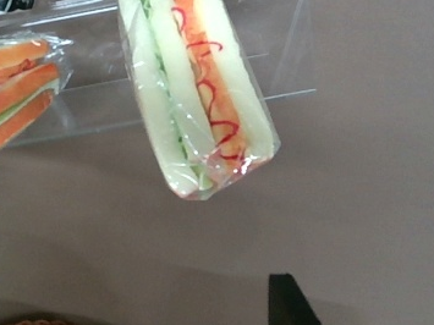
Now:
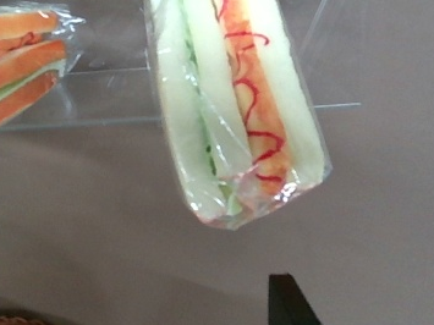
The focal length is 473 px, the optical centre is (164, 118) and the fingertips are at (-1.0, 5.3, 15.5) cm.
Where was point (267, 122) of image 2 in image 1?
[224, 113]
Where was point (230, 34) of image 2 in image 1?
[191, 45]
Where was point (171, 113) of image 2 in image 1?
[148, 114]
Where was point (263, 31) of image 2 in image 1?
[217, 39]
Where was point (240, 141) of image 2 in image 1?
[204, 130]
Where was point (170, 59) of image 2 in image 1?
[143, 70]
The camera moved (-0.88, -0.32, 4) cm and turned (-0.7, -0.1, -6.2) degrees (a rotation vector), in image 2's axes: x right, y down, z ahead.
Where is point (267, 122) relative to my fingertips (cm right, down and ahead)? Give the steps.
Match in image 1: (224, 113)
Lens distortion: small
With the camera's turn undone = (224, 113) rotated by (0.7, 0.1, 6.2) degrees = (225, 114)
Disparity in x = 225 - 267 = -42 px
Pixels from centre = 225 - 164 = 61 px
Depth = (focal length * move right - pixels from centre * move ahead) / disparity = (473 * (-0.88) - 61 * 4) / (-42) = (-416.24 - 244) / (-42) = -660.24 / (-42) = 15.7 cm
Right of the camera = (x - centre x) * depth / focal length = (267 - 164) * 15.7 / 473 = 3.4 cm
Down from the camera = (y - centre y) * depth / focal length = (122 - 118) * 15.7 / 473 = 0.1 cm
Offset = (right, down, depth) - fingertips = (3.4, 0.1, 15.7) - (-1.0, 5.3, 15.5) = (4.4, -5.2, 0.2) cm
Is that point where the fingertips would close? no
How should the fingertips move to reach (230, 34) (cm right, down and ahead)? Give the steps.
Match in image 1: (191, 45)
Lens distortion: small
With the camera's turn undone = (191, 45) rotated by (0.7, 0.1, 6.2) degrees = (200, 42)
Disparity in x = 200 - 230 = -30 px
Pixels from centre = 200 - 164 = 36 px
Depth = (focal length * move right - pixels from centre * move ahead) / disparity = (473 * (-0.88) - 36 * 4) / (-30) = (-416.24 - 144) / (-30) = -560.24 / (-30) = 18.7 cm
Right of the camera = (x - centre x) * depth / focal length = (230 - 164) * 18.7 / 473 = 2.6 cm
Down from the camera = (y - centre y) * depth / focal length = (34 - 118) * 18.7 / 473 = -3.3 cm
Offset = (right, down, depth) - fingertips = (2.6, -3.3, 18.7) - (-1.0, 5.3, 15.5) = (3.6, -8.6, 3.2) cm
Is that point where the fingertips would close? no
